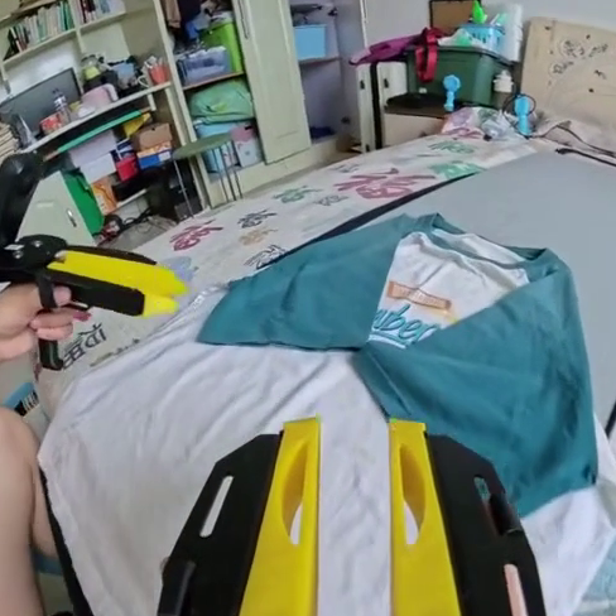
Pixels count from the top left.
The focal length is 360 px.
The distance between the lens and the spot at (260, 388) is 60.8cm.
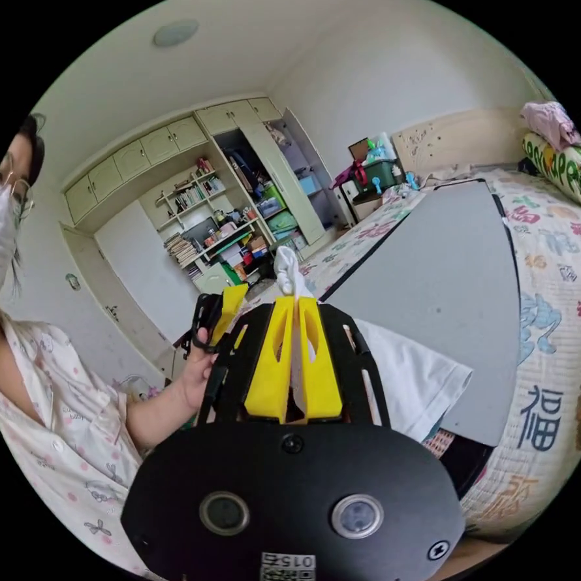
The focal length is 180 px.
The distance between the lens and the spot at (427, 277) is 61.9cm.
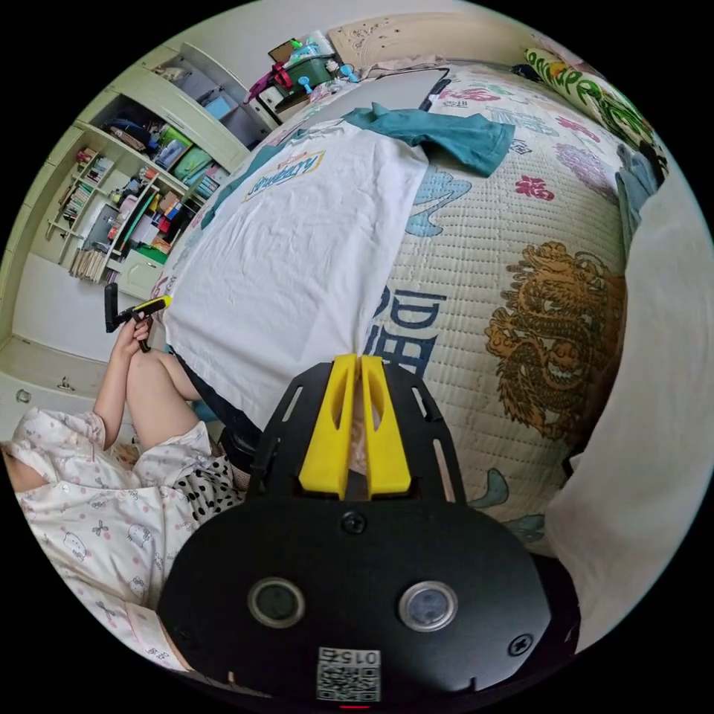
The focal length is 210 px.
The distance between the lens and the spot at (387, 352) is 29.4cm.
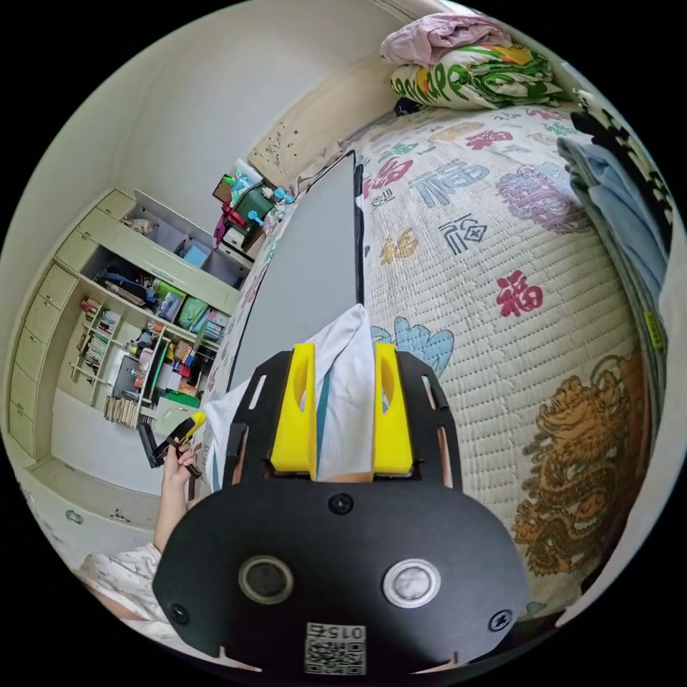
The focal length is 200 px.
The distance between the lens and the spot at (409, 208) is 51.7cm.
